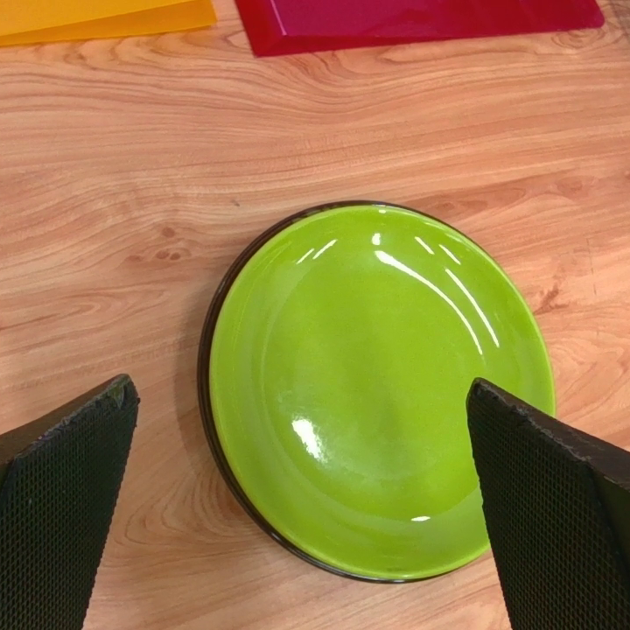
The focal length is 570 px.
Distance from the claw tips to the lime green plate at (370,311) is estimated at 110 mm.
